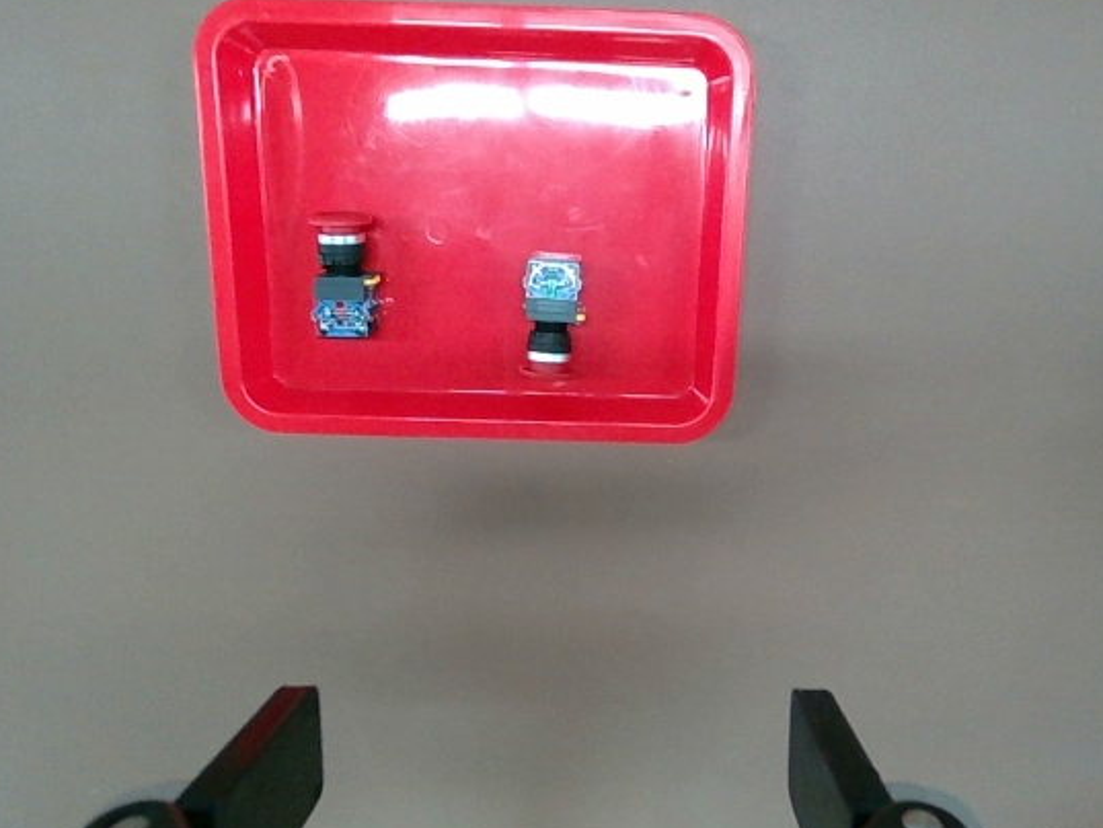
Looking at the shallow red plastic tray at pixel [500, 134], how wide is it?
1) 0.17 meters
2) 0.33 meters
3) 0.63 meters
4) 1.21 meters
2

